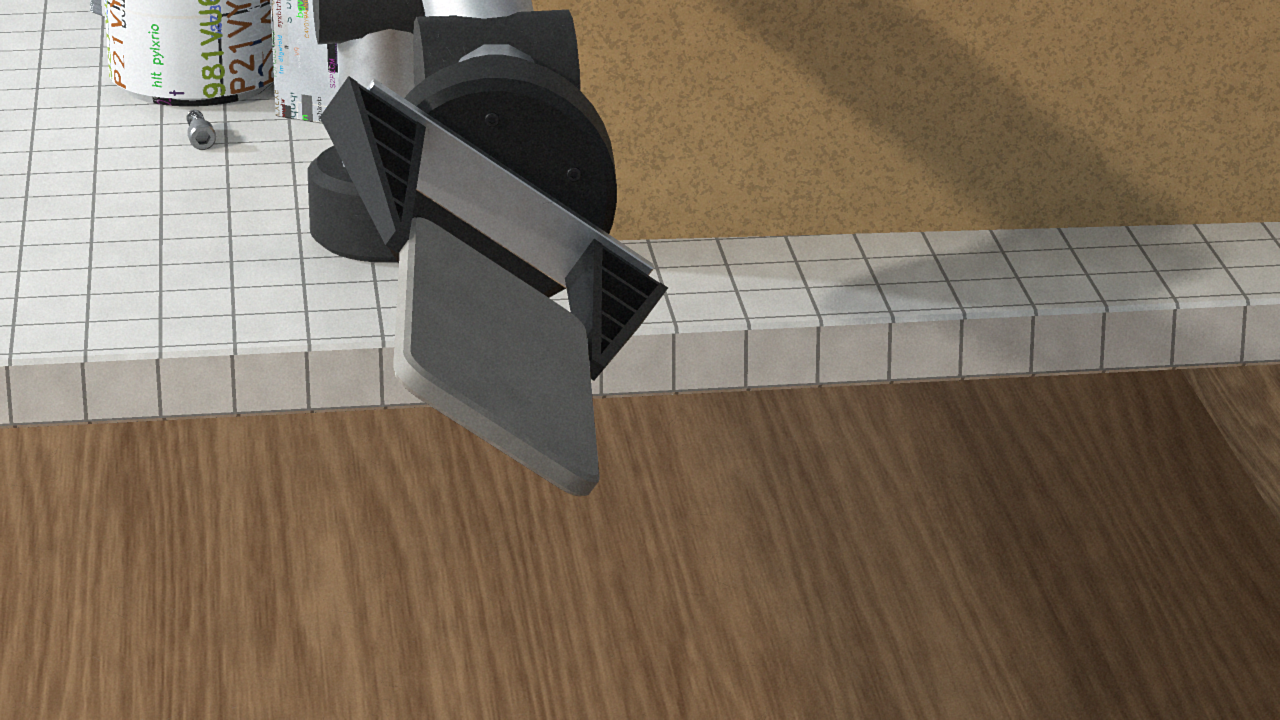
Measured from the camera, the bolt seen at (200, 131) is 1.7 meters away.
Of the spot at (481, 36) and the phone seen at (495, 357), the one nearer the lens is the phone seen at (495, 357).
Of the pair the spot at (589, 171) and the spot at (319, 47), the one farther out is the spot at (319, 47).
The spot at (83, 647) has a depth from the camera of 2.6 meters.
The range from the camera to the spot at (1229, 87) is 1.6 meters.
